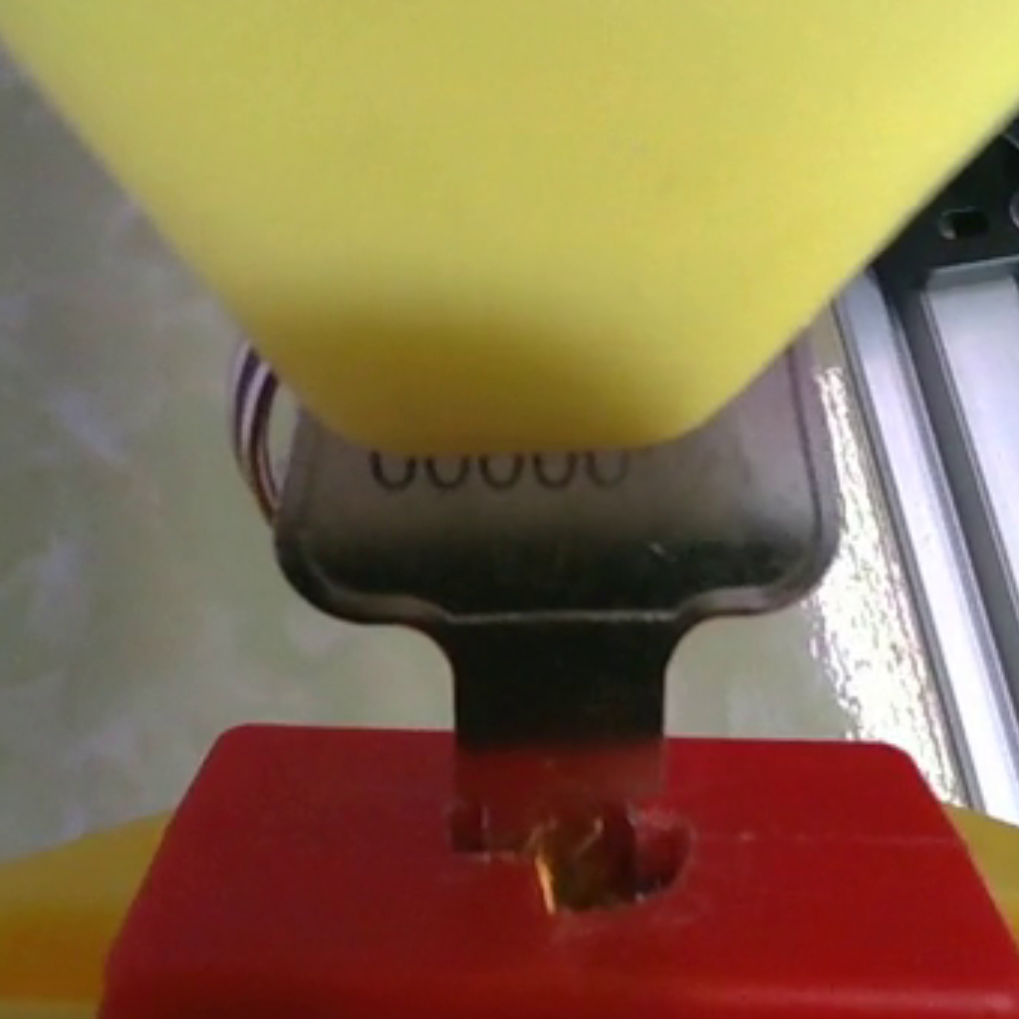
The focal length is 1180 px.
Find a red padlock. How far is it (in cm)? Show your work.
Position in the image: (330, 891)
Edges: (129, 920), (1002, 920)
Size in the image = 1002 - 129 = 873 px
Real size ~ 3.7 cm
Depth = focal length * real size / size in the image = 1180 * 3.7 / 873 = 5.0 cm
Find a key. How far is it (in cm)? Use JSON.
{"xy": [551, 548], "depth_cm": 5.7}
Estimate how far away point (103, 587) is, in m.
0.23
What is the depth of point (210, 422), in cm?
24.0
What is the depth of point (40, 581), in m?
0.23
